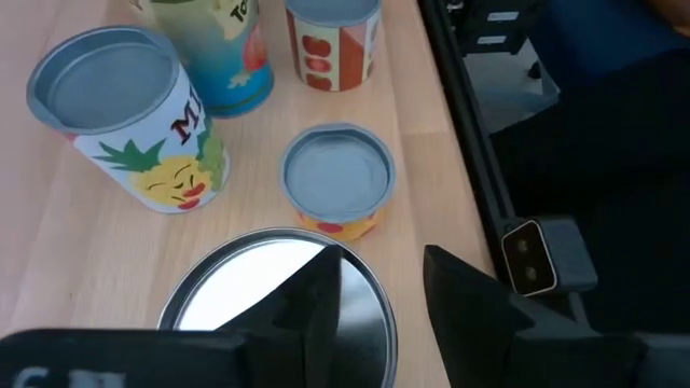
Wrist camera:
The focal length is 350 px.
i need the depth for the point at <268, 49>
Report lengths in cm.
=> 28.1 centimetres
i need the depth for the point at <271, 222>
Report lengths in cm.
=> 21.7 centimetres
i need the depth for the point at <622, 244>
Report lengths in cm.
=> 40.6 centimetres
